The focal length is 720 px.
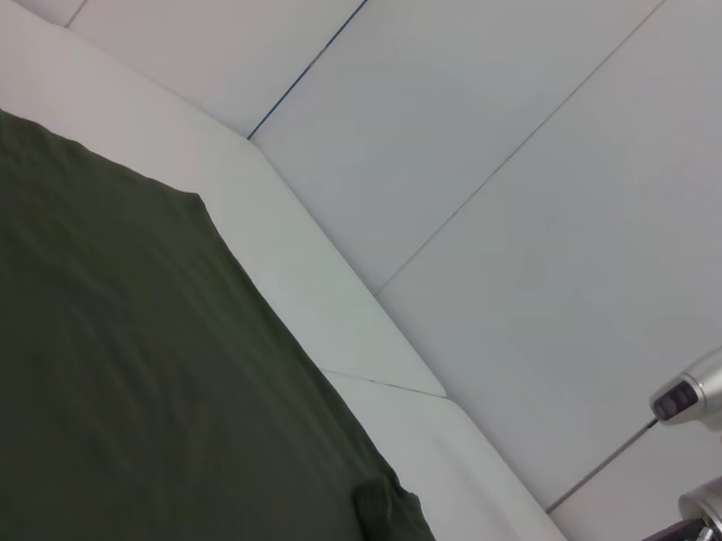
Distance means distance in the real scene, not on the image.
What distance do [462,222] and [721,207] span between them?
32.5cm

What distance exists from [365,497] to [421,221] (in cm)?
57.9

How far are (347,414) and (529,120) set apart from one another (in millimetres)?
558

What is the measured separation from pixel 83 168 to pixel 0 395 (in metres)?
0.326

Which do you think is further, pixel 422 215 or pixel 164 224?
pixel 422 215

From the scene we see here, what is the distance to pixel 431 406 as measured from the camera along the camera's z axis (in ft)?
2.870

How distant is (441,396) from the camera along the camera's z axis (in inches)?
37.12

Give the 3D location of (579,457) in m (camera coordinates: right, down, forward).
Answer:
(0.265, 0.227, 0.890)

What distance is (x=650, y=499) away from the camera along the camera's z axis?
2.756ft

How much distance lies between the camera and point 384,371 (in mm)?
847

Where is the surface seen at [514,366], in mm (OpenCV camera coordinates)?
(201, 126, 955)

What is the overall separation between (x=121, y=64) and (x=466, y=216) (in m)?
0.528

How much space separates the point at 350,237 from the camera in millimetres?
1132

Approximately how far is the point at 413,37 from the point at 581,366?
56.8 cm

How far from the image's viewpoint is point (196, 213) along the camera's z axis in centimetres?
75.6

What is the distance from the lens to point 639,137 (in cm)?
93.6

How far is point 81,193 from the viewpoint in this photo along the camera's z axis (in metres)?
0.598

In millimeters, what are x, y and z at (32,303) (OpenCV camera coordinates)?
(-197, 20, 434)

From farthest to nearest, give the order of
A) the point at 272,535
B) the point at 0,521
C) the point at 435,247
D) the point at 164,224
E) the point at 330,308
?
1. the point at 435,247
2. the point at 330,308
3. the point at 164,224
4. the point at 272,535
5. the point at 0,521

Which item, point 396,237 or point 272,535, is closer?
point 272,535

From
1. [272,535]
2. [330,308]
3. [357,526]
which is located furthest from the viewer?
[330,308]

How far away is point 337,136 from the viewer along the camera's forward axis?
117.9cm
